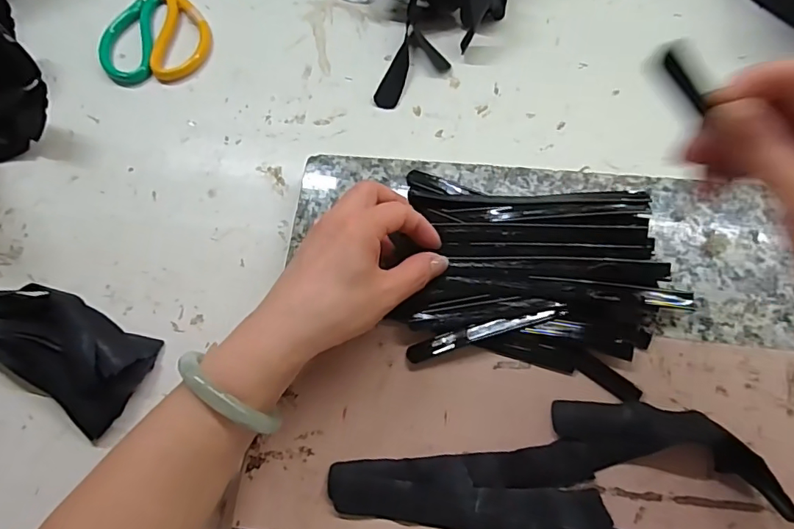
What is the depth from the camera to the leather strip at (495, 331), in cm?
34.3
